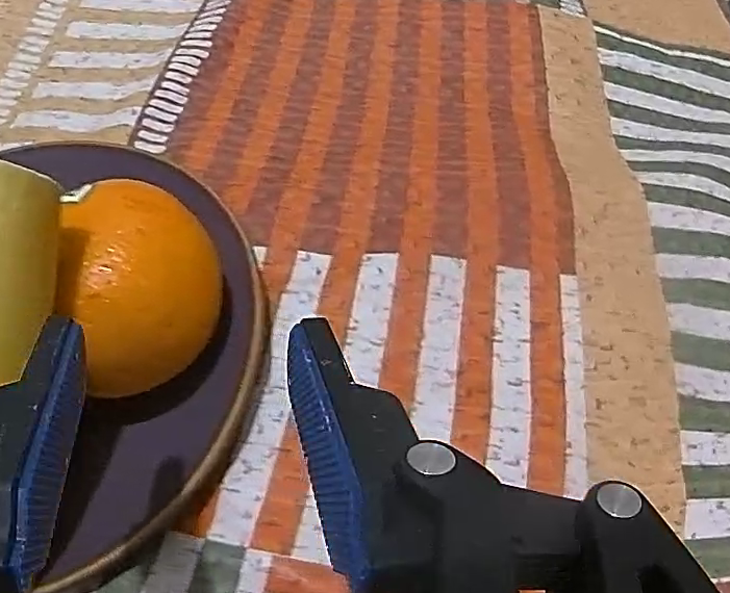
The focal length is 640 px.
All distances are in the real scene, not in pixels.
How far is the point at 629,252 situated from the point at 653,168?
0.06 metres

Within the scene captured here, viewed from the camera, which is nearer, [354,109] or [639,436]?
[639,436]

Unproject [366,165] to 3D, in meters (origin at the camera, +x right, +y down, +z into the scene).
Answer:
(0.001, -0.053, 0.260)

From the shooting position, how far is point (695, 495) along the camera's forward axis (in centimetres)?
17.4

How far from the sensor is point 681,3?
35.5 centimetres

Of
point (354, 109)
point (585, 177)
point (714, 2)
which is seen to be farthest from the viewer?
point (714, 2)

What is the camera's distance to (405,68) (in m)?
0.30

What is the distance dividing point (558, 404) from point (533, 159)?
11.3 centimetres

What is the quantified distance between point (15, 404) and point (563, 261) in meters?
0.19

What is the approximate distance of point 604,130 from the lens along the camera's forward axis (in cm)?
28.8

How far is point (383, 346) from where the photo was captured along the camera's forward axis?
206 mm

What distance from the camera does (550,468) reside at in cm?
18.1

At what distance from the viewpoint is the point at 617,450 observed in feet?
0.60

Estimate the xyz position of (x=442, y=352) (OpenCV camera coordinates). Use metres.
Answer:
(0.025, 0.018, 0.205)

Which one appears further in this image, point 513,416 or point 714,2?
point 714,2

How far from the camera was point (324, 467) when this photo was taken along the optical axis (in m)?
0.10

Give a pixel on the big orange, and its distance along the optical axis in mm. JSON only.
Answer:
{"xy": [139, 289], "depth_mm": 161}

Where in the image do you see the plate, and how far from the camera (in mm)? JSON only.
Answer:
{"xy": [201, 471], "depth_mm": 164}
